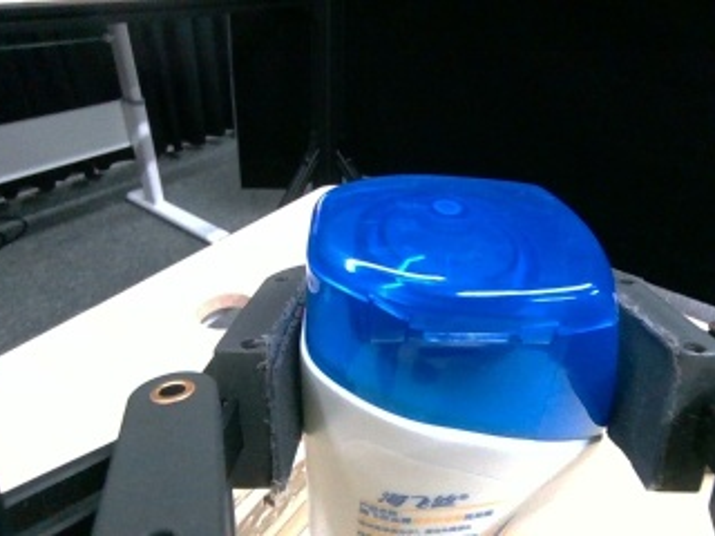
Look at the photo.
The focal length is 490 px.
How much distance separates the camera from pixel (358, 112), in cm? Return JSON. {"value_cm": 132.0}
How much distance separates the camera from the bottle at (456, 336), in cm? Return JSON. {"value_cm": 6.7}
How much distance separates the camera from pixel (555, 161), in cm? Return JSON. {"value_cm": 104.7}
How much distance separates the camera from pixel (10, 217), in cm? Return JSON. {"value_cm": 173.5}
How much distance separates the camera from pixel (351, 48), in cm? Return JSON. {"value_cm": 124.3}
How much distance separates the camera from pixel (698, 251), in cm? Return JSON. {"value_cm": 93.6}
